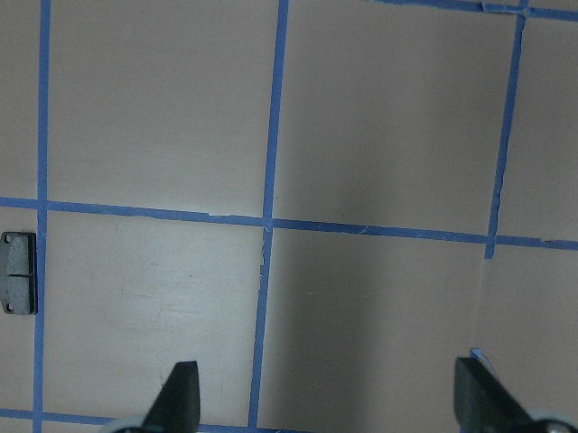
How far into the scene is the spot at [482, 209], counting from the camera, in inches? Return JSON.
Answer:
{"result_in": 17.8}
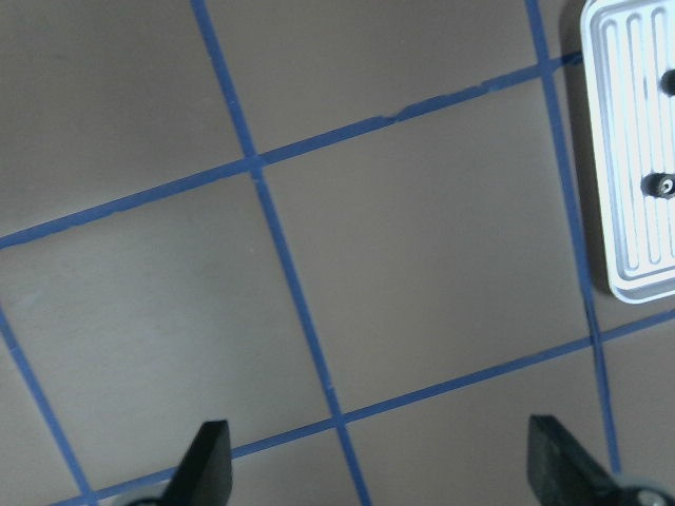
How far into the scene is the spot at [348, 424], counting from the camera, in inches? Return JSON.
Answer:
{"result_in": 17.6}
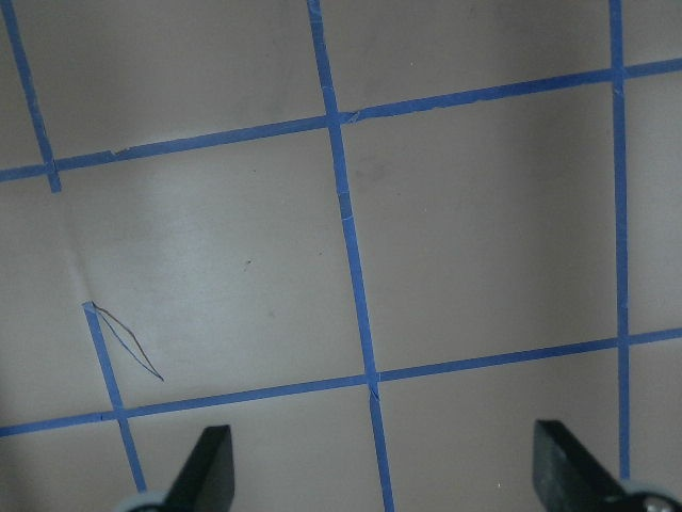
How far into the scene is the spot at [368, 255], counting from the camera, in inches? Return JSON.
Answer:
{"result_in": 17.5}
